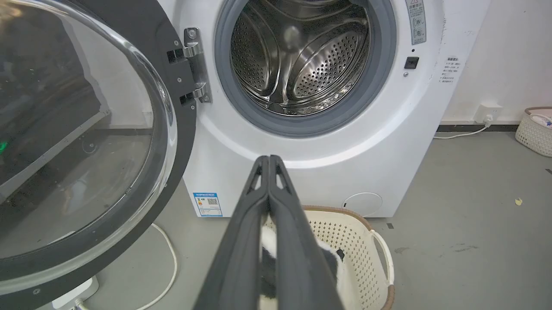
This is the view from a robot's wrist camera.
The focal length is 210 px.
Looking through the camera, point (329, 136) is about 50 cm away.
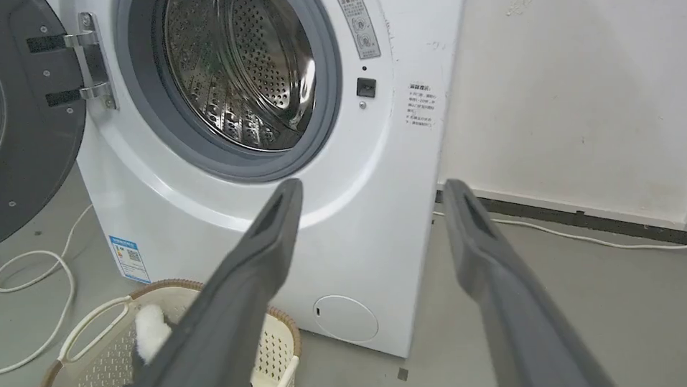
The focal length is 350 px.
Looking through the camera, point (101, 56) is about 51 cm away.
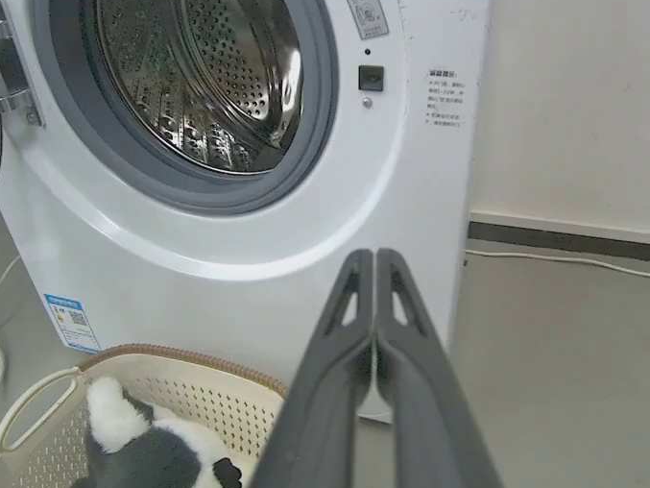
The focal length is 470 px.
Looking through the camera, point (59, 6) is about 50 cm away.
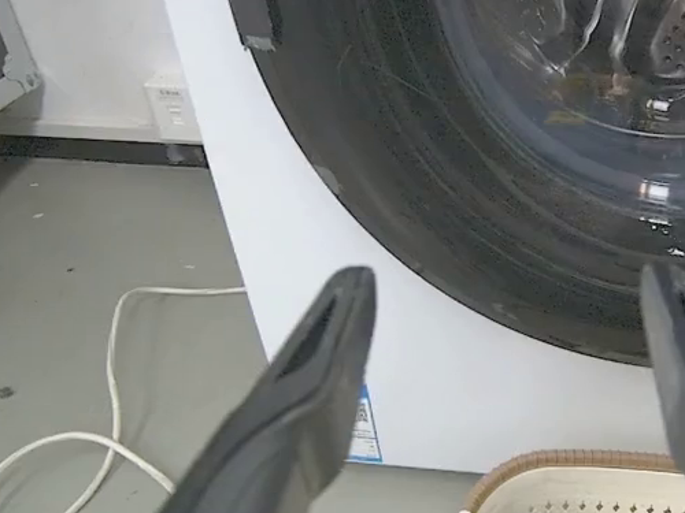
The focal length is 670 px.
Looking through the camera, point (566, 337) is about 41 cm away.
